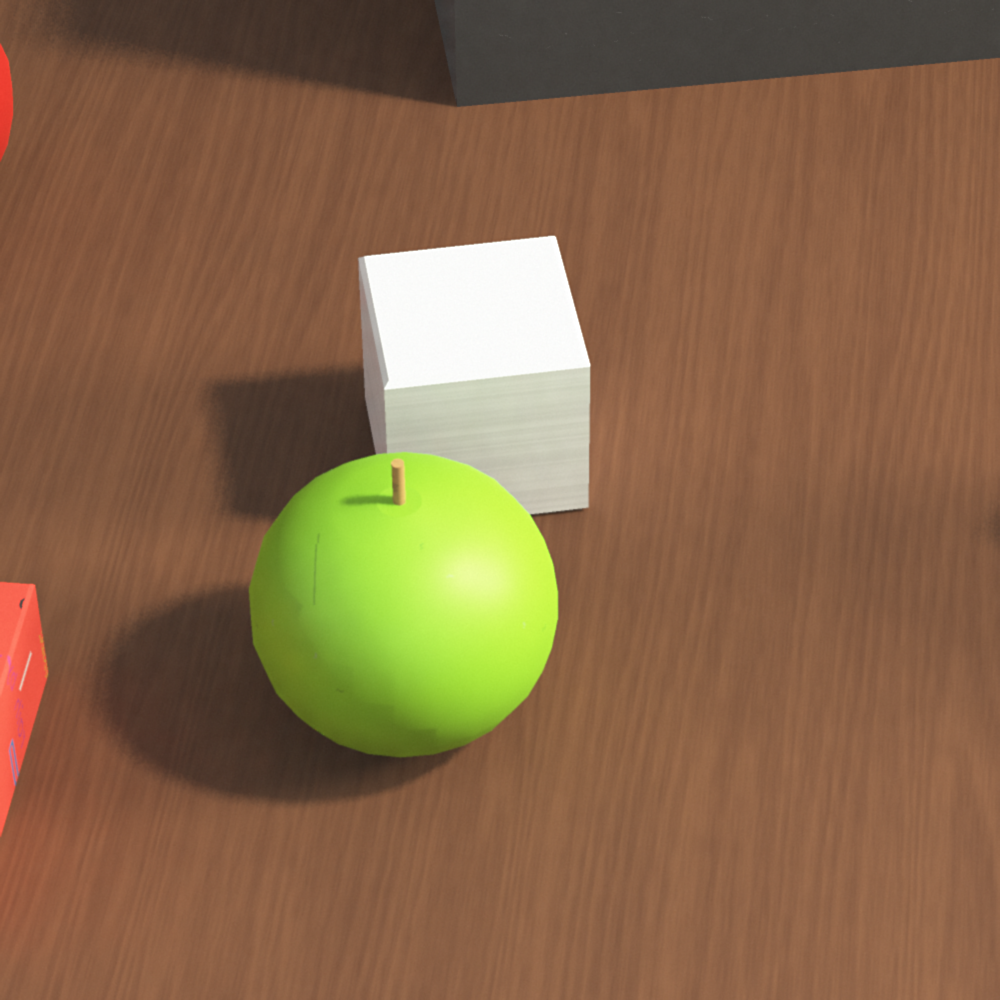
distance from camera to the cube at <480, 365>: 68.6 centimetres.
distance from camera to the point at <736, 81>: 82.9 centimetres.
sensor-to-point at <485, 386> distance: 68.6 centimetres.
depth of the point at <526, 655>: 64.1 centimetres.
